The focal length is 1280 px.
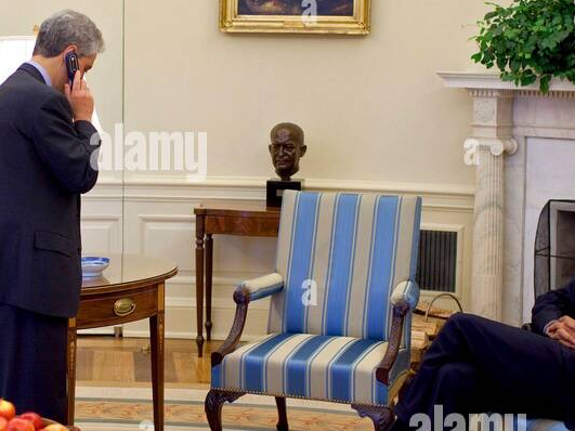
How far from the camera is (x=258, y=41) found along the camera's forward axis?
7.16 m

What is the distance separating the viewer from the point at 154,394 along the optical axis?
4.89 meters

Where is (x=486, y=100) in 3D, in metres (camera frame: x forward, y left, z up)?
(6.59, -1.00, 0.58)

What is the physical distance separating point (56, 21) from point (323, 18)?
3215mm

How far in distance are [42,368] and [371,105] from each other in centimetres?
346

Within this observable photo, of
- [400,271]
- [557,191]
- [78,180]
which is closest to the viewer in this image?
[78,180]

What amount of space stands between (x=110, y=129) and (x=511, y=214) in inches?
87.7

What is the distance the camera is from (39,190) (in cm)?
399

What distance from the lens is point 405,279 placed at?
519 cm

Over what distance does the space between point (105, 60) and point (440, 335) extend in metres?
3.41

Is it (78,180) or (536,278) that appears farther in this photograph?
(536,278)

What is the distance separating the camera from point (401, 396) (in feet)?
15.2

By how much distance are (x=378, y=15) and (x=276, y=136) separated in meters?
0.88

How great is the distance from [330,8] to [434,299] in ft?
5.51

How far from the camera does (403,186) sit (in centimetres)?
708

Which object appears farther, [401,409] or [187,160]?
[187,160]

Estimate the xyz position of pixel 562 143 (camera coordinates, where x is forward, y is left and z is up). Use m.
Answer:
(6.51, -1.35, 0.36)

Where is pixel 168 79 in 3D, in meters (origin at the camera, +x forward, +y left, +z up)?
(7.19, 0.67, 0.77)

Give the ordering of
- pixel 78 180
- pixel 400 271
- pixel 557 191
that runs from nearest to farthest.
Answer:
1. pixel 78 180
2. pixel 400 271
3. pixel 557 191

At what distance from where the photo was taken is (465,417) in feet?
14.0

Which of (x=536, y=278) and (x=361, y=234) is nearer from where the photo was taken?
(x=361, y=234)

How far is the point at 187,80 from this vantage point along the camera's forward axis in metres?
7.19

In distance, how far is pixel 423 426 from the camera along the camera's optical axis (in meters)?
4.16
